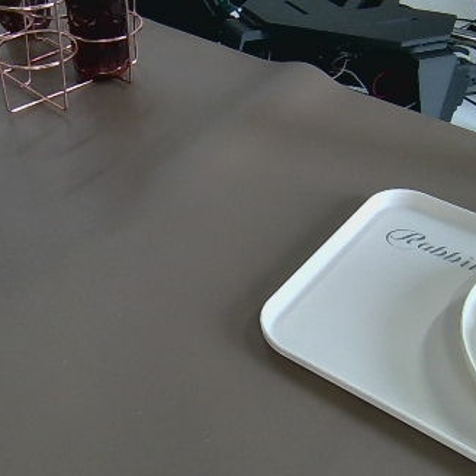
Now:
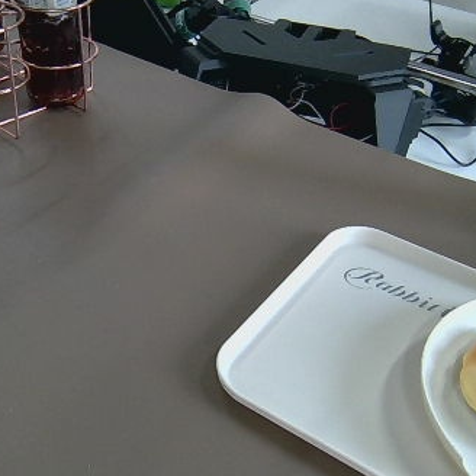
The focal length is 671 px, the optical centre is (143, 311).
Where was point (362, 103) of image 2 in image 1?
[405, 71]
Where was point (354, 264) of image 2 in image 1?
[397, 226]
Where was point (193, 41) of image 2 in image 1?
[235, 13]
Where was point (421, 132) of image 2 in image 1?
[466, 100]
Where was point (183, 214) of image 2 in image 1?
[227, 180]
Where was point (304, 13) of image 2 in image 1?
out of view
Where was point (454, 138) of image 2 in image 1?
out of view
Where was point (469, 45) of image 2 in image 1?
out of view
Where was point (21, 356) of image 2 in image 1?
[74, 313]
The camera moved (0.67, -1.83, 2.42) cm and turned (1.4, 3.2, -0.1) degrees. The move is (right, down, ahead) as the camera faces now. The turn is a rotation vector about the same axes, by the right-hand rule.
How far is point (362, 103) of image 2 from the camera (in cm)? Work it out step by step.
Same point in image 1: (405, 71)
Lens distortion: small
Corrected for the turn = (405, 71) rotated by (-1.4, -3.2, 0.1) degrees = (361, 94)
Parallax in y = 94 - 103 = -9 px, too small to triangulate
Depth by eye ~ 75.6 cm
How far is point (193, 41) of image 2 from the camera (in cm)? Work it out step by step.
Same point in image 1: (235, 13)
Lens distortion: small
Corrected for the turn = (235, 13) rotated by (-1.4, -3.2, 0.1) degrees = (197, 34)
Parallax in y = 34 - 41 = -7 px, too small to triangulate
Depth by eye ~ 82.3 cm
